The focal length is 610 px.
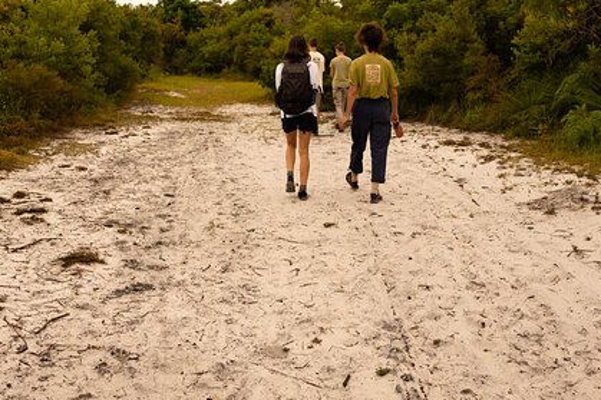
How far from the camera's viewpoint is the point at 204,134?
13.7m

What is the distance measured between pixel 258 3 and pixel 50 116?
37.4 meters

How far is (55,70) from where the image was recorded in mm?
12975

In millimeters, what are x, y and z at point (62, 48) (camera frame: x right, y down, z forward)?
(-5159, -3294, 12968)

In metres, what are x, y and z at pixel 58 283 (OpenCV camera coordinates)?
(-1.99, 0.68, 4.87)

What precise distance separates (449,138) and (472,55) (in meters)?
2.60

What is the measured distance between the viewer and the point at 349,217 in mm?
6882

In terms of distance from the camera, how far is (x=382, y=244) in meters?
6.04

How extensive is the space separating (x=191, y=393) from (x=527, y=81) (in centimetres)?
1046

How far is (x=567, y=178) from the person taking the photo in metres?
8.02

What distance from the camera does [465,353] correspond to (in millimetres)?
4067

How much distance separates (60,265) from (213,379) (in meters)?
2.25

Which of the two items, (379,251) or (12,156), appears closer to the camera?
(379,251)

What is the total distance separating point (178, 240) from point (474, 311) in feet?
9.80

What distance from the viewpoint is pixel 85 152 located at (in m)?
10.6

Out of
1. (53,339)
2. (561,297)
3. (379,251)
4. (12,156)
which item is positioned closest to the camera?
(53,339)

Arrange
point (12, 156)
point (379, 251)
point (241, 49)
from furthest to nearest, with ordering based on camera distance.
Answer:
point (241, 49)
point (12, 156)
point (379, 251)

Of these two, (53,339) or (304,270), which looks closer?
(53,339)

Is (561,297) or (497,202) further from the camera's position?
(497,202)

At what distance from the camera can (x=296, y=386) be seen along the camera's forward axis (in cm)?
366

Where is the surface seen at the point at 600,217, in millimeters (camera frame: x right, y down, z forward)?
(3010, 178, 6456)

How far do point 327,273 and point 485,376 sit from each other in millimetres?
1843

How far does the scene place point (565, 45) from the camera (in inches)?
427
